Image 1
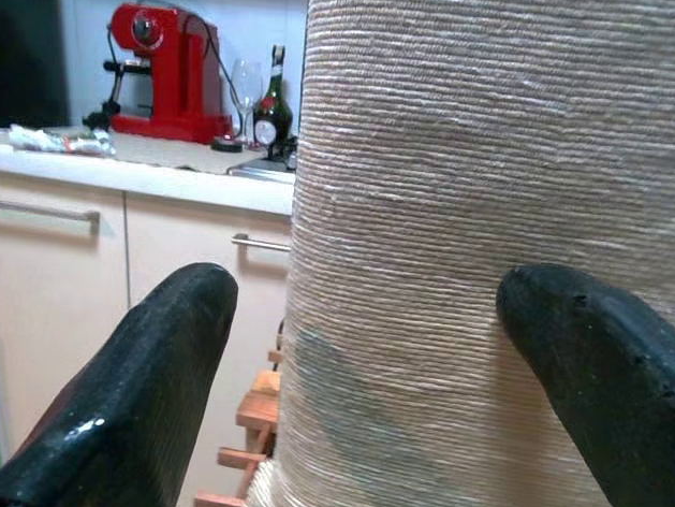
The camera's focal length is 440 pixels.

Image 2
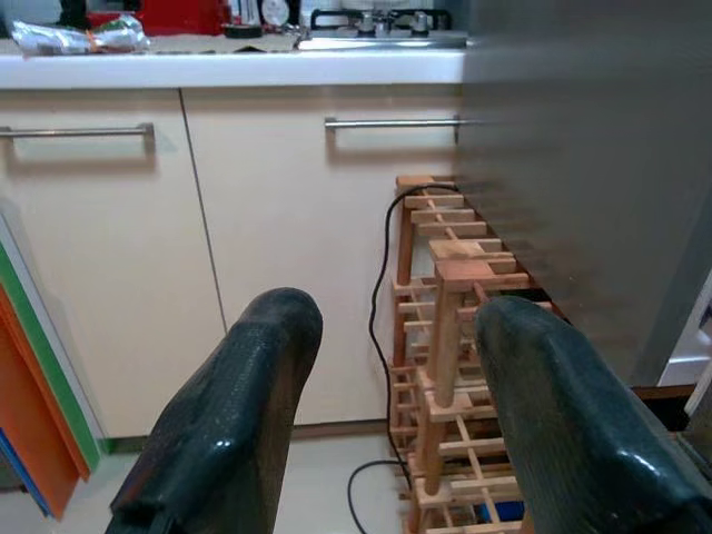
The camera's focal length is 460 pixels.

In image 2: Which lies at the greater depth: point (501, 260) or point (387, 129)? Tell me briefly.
Point (387, 129), by depth.

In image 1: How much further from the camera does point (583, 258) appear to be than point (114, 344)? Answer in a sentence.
It's 32 mm farther away.

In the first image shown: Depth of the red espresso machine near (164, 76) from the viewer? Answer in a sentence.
That's 897 mm.

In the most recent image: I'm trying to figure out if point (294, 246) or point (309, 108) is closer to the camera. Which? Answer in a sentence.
Point (309, 108) is closest.

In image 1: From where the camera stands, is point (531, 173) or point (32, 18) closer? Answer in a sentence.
That would be point (531, 173).

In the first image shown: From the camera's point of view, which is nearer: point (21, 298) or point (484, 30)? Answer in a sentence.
The closer one is point (484, 30).

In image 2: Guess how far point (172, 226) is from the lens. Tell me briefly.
Close to 694 mm.

